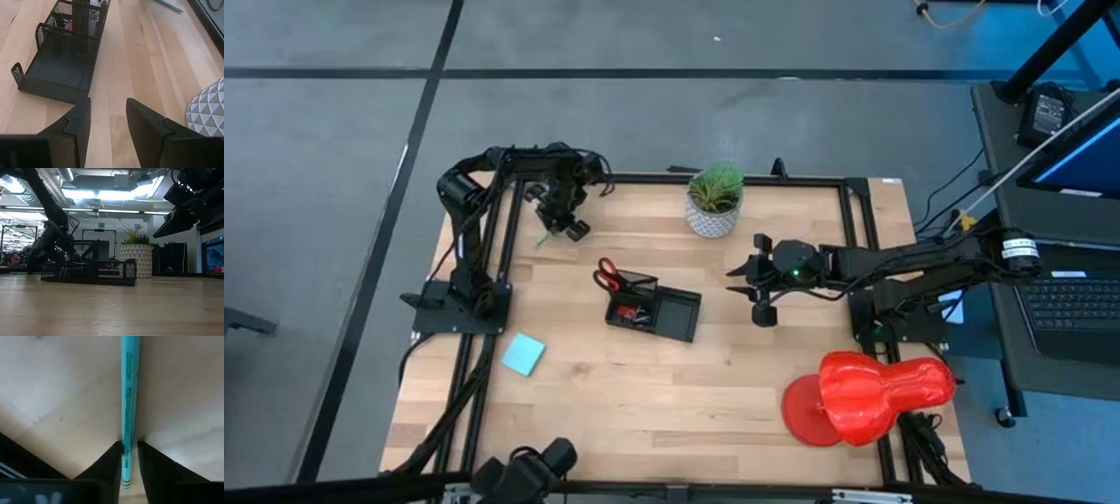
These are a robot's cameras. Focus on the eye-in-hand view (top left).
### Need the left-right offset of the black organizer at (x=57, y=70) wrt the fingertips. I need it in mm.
left 72 mm

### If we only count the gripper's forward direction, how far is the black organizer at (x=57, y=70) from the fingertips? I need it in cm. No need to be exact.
approximately 15 cm

